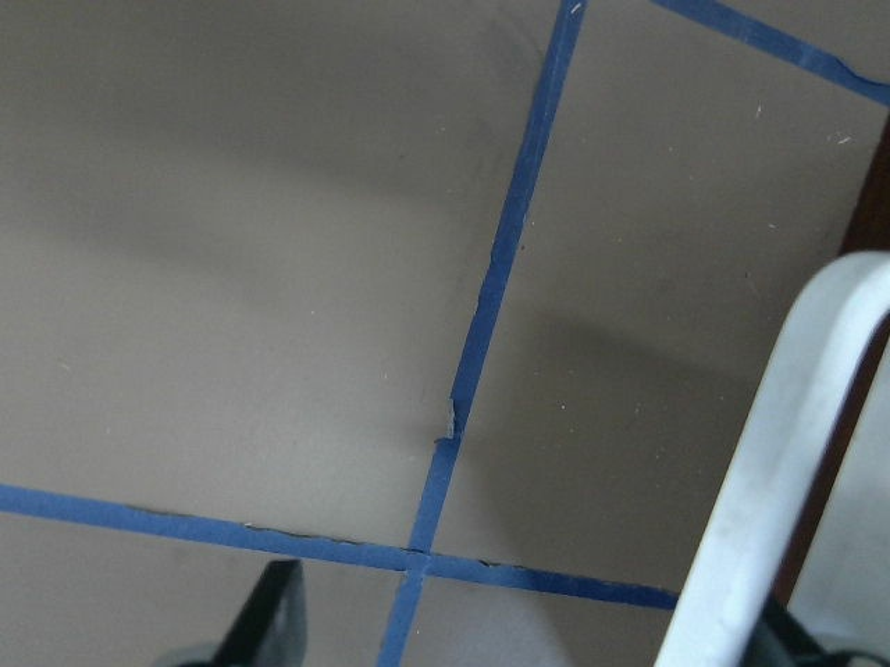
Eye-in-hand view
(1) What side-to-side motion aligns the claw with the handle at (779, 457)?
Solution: Right 6.6 cm
